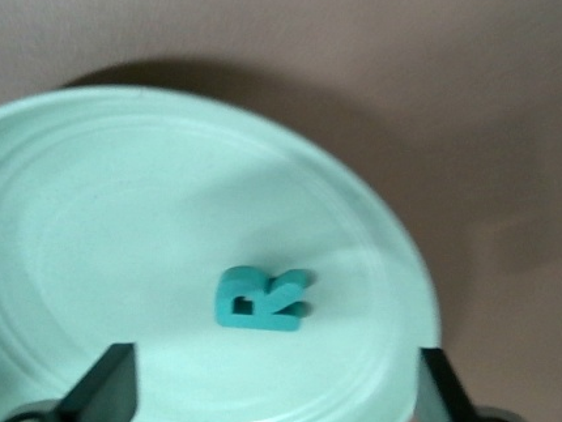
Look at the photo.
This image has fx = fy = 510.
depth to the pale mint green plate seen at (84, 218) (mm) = 194
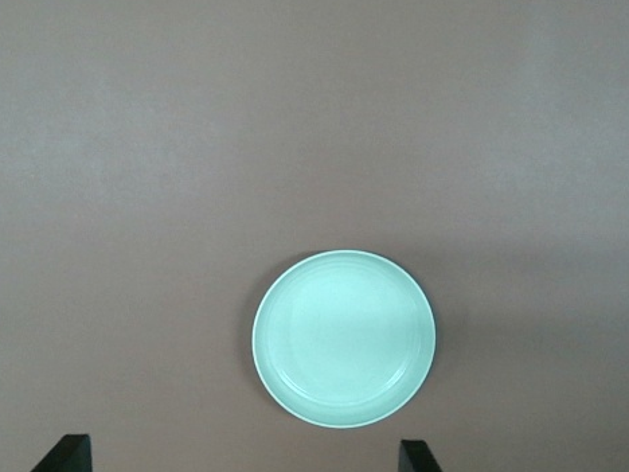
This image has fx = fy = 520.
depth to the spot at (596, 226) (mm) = 605
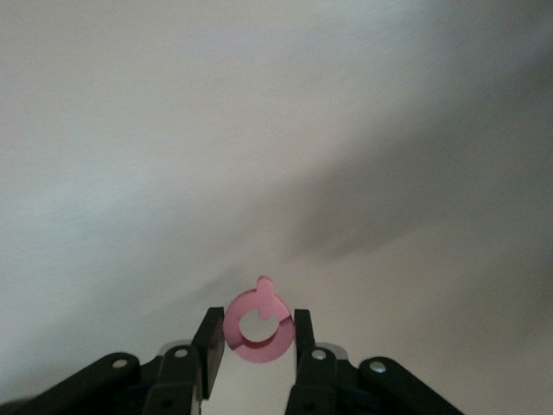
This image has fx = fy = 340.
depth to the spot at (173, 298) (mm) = 227
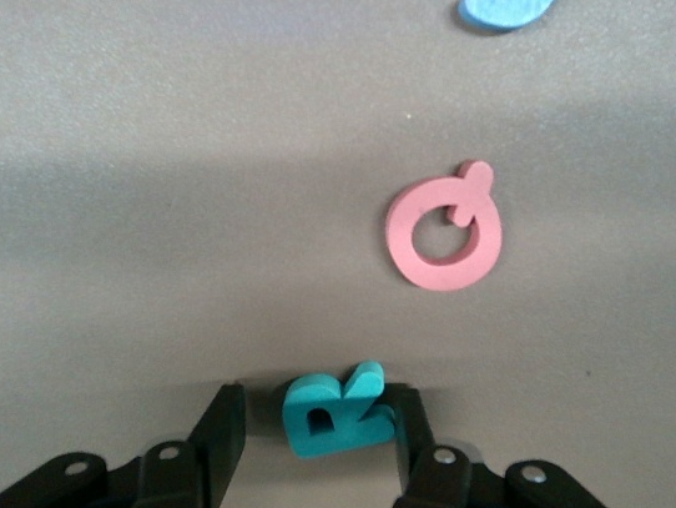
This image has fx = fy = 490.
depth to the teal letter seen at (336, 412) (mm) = 147
